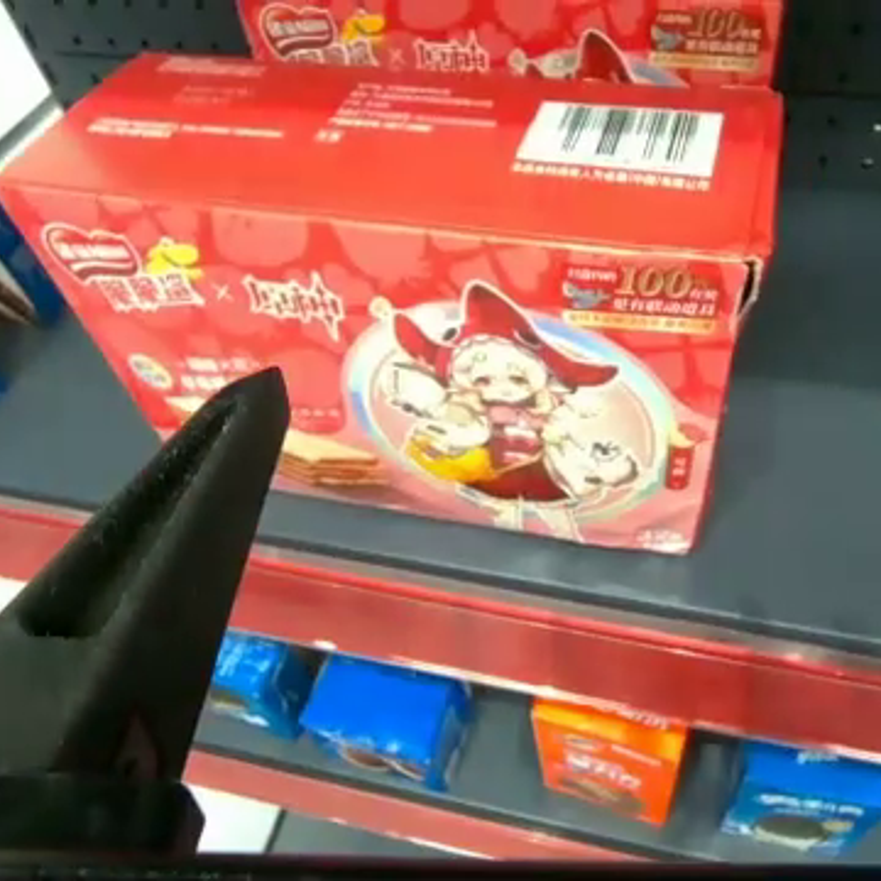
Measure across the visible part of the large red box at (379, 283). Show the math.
Actual size ≈ 15.8 cm
Endpoints: (366, 501), (392, 74)
Apparent size = √((392 - 366)² + (501 - 74)²) = 428 px
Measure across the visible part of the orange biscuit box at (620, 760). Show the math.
Actual size ≈ 10.0 cm
Endpoints: (537, 740), (677, 775)
Apparent size = √((677 - 537)² + (775 - 740)²) = 144 px
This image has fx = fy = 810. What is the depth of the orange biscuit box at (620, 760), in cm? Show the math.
Distance from the camera = focal length · actual size / apparent size = 810 · 10.0 / 144 = 56.2 cm
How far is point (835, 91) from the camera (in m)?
0.43
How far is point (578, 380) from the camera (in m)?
0.24
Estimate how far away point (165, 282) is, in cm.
25.3
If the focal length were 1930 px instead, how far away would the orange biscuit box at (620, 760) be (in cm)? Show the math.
Distance from the camera = focal length · actual size / apparent size = 1930 · 10.0 / 144 = 134.0 cm
